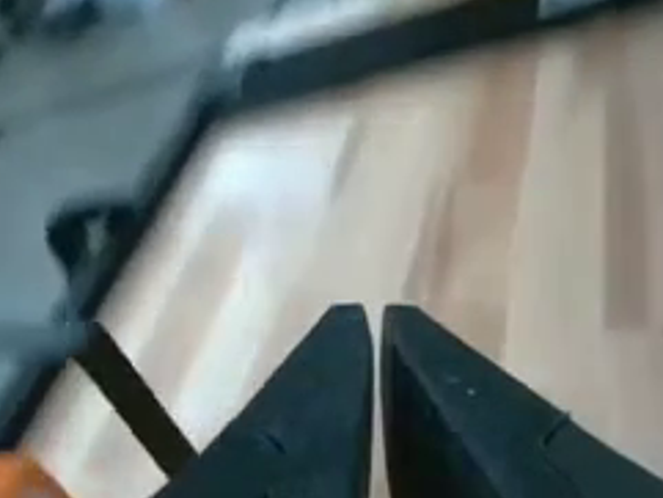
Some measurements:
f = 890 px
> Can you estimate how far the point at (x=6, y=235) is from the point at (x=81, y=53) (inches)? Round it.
They're about 59 inches apart.
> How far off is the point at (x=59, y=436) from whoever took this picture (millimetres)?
493 millimetres, roughly.
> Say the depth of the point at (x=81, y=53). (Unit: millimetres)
It's roughly 4085 millimetres from the lens.
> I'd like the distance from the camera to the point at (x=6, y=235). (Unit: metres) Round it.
Depth: 2.86 metres.
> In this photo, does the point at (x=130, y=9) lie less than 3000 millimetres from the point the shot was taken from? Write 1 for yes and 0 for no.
0
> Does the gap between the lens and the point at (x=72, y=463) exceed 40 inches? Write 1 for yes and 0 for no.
0
